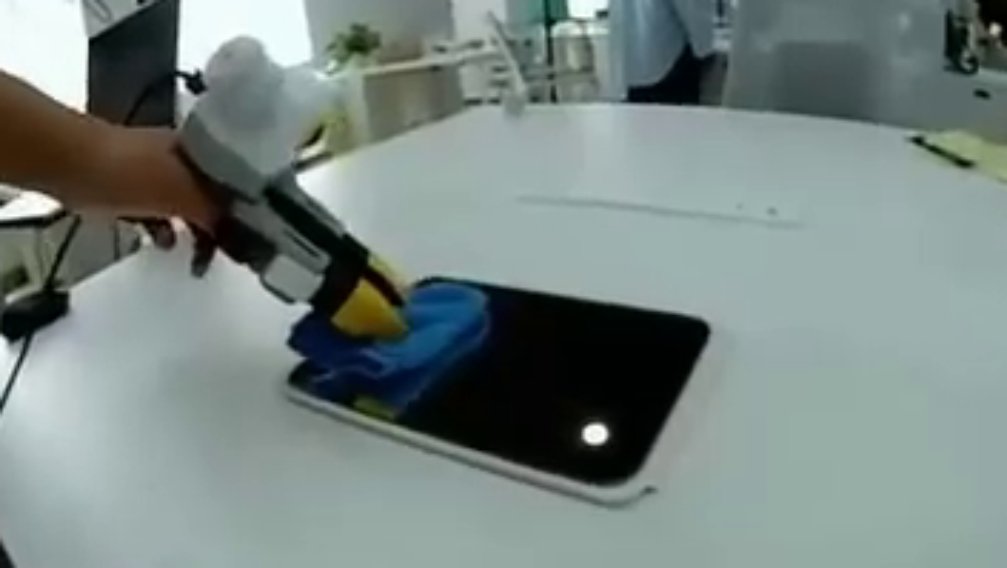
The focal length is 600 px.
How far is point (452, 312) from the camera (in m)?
0.375
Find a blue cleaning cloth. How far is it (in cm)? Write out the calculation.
Pixel: (449, 312)
Endpoints: (311, 374), (485, 329)
Size in pixels = sqrt((485 - 311)^2 + (374 - 329)^2) = 180 px
True size: about 11.1 cm
Distance = focal length * true size / size in pixels = 600 * 11.1 / 180 = 37.0 cm
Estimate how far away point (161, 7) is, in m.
0.704
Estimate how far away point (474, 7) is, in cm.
551.4
